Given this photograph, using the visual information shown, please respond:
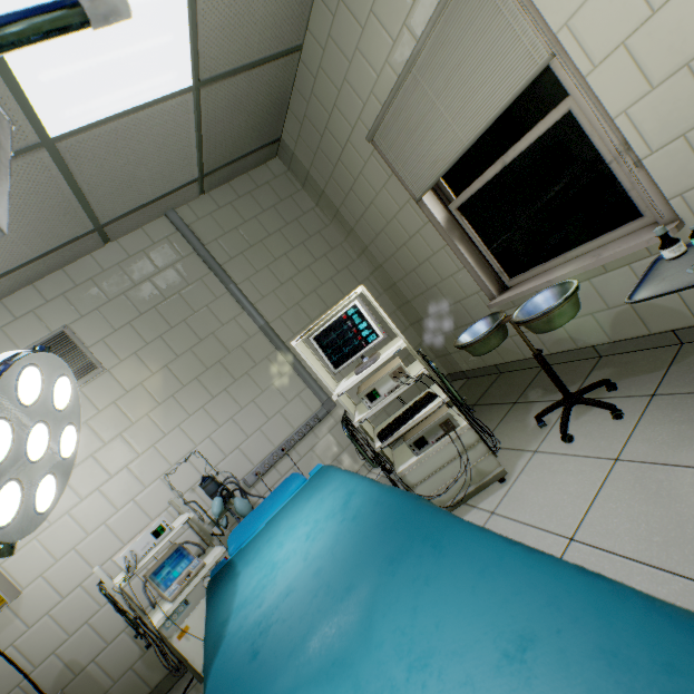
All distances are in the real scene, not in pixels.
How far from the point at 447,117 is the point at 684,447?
2.27m

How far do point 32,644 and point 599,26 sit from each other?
5.11 metres

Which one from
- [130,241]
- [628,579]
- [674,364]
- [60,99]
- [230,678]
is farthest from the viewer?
[130,241]

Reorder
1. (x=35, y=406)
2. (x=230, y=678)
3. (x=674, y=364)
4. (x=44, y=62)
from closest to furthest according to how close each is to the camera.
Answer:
(x=230, y=678), (x=35, y=406), (x=44, y=62), (x=674, y=364)

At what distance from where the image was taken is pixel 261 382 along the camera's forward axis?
3.52m

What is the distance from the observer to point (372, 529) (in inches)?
41.8

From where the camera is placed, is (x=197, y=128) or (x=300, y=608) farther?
(x=197, y=128)

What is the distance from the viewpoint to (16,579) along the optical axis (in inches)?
104

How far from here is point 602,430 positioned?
203cm

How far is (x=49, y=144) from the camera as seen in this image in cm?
212

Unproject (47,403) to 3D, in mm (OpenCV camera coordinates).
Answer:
(-1050, 199, 1253)

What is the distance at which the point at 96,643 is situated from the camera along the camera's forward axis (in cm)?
273

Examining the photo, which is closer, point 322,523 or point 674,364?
point 322,523

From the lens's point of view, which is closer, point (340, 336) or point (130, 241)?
point (340, 336)

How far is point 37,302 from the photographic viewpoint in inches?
119

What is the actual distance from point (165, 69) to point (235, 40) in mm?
524

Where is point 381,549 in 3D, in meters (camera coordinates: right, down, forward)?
(0.09, 0.54, 0.95)

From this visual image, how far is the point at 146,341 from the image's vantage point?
3242mm

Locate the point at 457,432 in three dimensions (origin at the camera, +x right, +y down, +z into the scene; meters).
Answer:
(0.68, 0.53, 2.18)

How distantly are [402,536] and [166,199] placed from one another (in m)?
3.52

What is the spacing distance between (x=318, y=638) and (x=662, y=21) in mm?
2551

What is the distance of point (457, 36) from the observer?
2019mm

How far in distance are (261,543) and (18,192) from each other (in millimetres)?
2547
